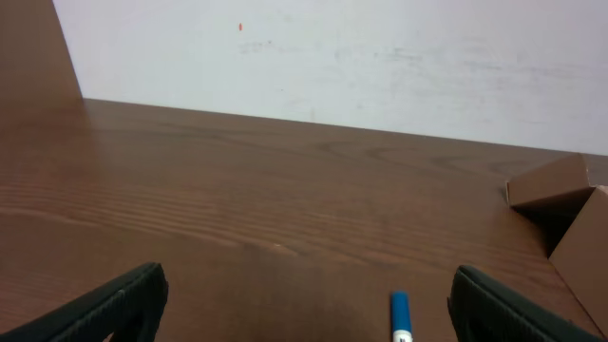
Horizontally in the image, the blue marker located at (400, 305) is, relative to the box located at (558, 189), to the left.
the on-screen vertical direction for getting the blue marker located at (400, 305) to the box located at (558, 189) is up
